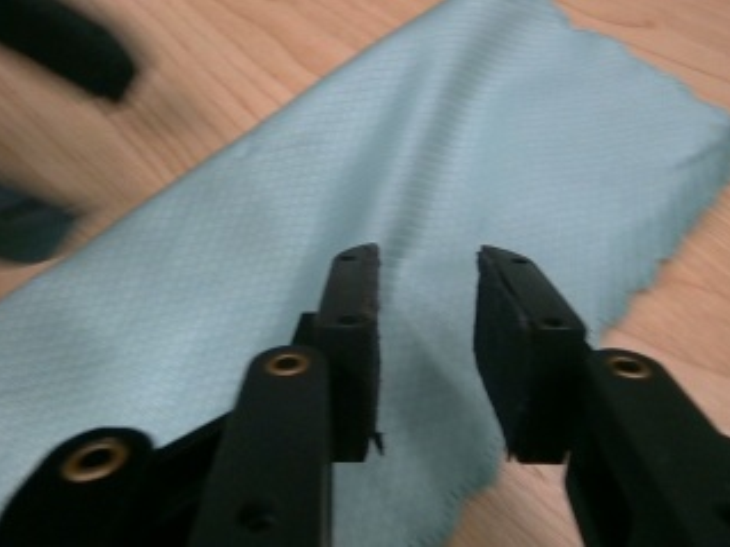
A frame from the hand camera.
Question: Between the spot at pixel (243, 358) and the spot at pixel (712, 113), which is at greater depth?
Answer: spot at pixel (712, 113)

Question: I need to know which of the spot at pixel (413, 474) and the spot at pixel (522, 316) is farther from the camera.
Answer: spot at pixel (413, 474)

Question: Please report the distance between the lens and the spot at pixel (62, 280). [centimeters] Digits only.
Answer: 14.2

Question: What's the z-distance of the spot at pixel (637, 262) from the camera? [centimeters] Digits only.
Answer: 13.6

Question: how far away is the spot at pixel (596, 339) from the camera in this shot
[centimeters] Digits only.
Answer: 12.5

